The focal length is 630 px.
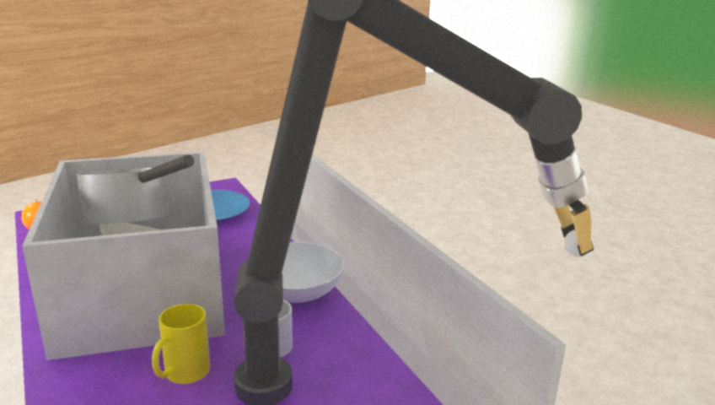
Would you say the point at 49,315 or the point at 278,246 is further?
the point at 49,315

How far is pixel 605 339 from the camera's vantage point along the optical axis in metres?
2.418

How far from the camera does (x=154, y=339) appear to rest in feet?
3.651

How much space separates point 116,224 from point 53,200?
12.6 cm

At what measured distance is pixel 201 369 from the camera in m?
1.033

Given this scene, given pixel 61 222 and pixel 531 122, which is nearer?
pixel 531 122

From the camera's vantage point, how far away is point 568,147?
0.837 m

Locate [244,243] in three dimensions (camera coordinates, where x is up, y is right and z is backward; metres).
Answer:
(-0.097, -0.268, -1.482)

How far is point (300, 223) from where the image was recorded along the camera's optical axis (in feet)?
5.964

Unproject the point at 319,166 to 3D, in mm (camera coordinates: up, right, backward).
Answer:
(93, -97, -1619)

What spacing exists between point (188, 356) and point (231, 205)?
0.708 m

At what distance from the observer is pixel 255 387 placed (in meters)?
0.970

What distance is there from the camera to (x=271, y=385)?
0.976 metres

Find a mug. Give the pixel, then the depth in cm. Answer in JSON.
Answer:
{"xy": [183, 344], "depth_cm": 99.6}

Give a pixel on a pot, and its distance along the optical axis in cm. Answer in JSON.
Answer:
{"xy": [127, 192], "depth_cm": 119.8}

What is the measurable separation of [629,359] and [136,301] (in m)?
1.895

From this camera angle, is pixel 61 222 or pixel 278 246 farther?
pixel 61 222

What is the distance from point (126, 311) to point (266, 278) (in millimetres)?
323

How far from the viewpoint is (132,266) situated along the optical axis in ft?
3.435
